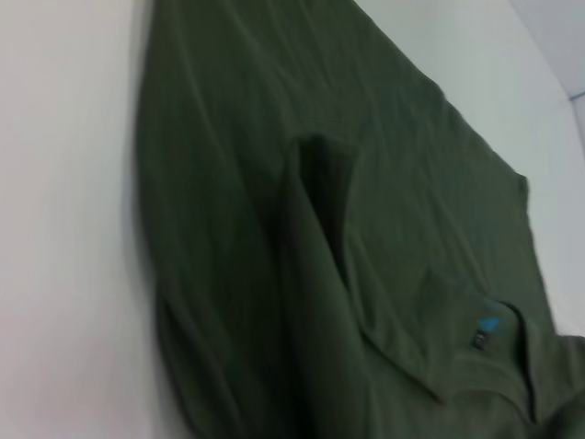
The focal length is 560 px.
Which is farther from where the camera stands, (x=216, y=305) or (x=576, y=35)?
(x=576, y=35)

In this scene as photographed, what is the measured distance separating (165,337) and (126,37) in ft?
0.433

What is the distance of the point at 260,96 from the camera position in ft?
0.987

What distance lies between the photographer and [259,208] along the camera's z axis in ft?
0.882

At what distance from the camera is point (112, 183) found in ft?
0.713

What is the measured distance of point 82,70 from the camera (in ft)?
0.736

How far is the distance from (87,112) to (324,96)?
0.177 m

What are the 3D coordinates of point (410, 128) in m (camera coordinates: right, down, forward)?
(0.094, -0.072, 0.448)

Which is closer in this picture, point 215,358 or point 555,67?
point 215,358

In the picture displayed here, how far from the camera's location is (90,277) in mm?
198

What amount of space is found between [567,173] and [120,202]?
808mm

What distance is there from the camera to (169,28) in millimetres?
266

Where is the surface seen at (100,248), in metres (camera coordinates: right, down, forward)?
(-0.070, 0.010, 0.204)

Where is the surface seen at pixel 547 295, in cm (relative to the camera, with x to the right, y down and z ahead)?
(26.8, 8.0, 59.7)

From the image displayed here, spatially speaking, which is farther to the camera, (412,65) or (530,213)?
(530,213)

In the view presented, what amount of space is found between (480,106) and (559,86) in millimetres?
527

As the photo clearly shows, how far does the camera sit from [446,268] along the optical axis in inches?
16.36

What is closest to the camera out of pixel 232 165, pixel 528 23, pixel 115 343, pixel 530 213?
pixel 115 343

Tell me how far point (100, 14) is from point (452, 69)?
438 mm

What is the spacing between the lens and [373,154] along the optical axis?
38.8 centimetres

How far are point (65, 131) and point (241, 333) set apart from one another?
105 millimetres

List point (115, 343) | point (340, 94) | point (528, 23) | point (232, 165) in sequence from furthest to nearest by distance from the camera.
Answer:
point (528, 23), point (340, 94), point (232, 165), point (115, 343)

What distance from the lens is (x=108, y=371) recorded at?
192 mm
